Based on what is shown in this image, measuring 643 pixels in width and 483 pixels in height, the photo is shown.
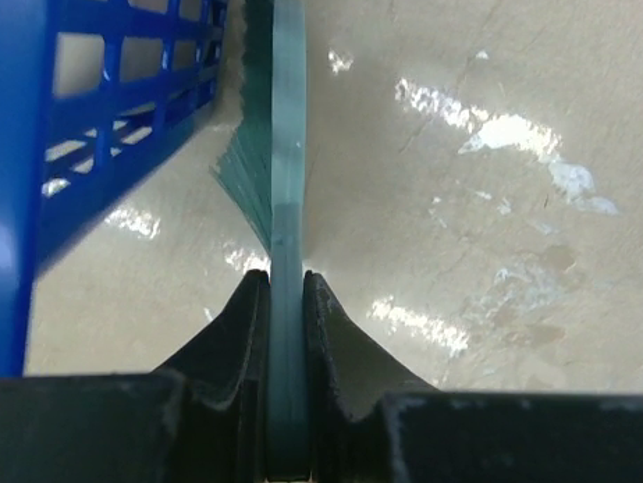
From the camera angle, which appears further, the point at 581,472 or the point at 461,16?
the point at 461,16

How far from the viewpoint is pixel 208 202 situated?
0.836ft

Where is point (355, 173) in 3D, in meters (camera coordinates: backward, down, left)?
(-0.247, -0.031, -0.015)

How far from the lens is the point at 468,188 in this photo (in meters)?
0.24

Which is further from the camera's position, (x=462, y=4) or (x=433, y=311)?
(x=433, y=311)

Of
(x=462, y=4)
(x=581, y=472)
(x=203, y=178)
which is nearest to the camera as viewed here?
(x=581, y=472)

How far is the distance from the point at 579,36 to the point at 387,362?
0.642 feet

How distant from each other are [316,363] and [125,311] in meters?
0.21

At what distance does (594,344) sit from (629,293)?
1.12 inches

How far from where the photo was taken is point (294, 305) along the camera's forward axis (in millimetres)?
121

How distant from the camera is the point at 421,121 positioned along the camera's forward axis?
239 mm

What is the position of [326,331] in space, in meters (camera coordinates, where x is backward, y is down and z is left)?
(-0.102, 0.017, -0.001)

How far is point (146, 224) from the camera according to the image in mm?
260

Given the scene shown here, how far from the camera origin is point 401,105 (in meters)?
0.24

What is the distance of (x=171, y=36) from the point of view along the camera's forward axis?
143 millimetres

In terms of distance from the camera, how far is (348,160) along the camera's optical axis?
0.24 metres

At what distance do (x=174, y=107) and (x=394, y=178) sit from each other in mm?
112

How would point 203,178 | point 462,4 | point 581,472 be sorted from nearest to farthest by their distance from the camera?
1. point 581,472
2. point 462,4
3. point 203,178

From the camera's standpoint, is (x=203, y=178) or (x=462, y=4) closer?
(x=462, y=4)

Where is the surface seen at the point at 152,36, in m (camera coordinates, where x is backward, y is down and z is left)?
(-0.128, -0.049, 0.041)

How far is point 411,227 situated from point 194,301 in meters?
0.11

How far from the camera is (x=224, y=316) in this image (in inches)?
4.29

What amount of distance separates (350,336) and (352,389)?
24mm
